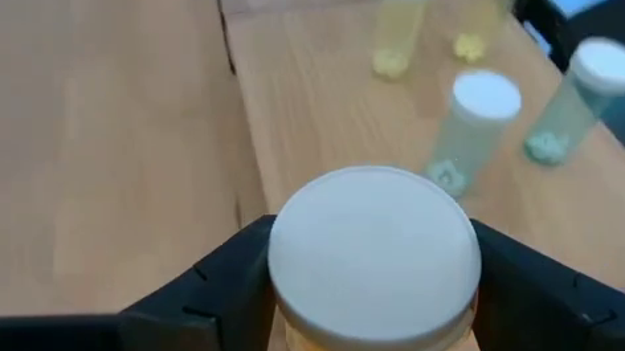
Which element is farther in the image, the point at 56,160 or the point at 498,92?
the point at 56,160

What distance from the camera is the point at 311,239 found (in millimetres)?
94

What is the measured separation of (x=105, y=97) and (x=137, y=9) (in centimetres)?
10.3

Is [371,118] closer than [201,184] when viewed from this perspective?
Yes

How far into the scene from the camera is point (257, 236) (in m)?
0.095

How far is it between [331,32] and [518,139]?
0.437 ft

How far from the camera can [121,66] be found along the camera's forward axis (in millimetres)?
320

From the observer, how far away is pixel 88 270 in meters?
0.230

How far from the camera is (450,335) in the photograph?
3.28 inches

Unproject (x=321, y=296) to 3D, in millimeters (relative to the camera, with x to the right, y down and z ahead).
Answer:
(2, 24, 85)

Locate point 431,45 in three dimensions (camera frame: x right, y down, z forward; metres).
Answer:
(0.077, -0.084, 0.272)

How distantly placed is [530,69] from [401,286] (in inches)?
9.03

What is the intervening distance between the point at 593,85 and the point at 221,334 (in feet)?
0.597

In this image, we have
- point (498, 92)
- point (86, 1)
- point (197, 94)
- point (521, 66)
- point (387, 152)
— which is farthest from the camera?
point (86, 1)

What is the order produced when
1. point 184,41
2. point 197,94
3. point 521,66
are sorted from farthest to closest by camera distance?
point 184,41
point 197,94
point 521,66

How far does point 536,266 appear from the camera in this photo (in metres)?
0.077

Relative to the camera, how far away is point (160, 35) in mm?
343

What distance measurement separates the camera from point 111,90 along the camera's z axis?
0.306 metres

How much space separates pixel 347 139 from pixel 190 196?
0.101 meters

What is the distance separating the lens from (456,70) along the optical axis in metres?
0.259

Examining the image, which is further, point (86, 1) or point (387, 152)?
point (86, 1)

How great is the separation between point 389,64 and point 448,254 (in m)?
0.176

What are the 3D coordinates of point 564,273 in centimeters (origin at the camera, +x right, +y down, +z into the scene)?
(4.5, 1.7, 7.4)
